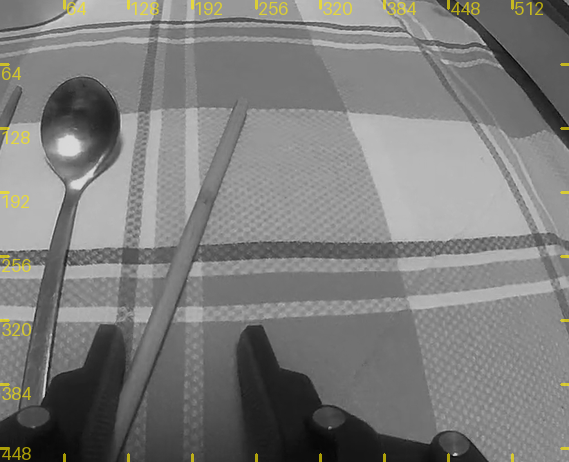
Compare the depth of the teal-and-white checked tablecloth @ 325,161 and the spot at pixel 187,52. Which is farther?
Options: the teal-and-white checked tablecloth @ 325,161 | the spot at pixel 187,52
the spot at pixel 187,52
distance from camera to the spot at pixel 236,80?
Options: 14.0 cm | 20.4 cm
20.4 cm
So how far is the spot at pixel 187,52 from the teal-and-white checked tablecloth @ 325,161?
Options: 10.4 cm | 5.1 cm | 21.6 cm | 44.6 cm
10.4 cm
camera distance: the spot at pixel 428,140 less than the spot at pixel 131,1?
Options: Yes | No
Yes
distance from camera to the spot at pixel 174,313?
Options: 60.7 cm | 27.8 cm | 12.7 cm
12.7 cm
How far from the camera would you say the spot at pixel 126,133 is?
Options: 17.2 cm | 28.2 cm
17.2 cm
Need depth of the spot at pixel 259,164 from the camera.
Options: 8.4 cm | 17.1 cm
17.1 cm
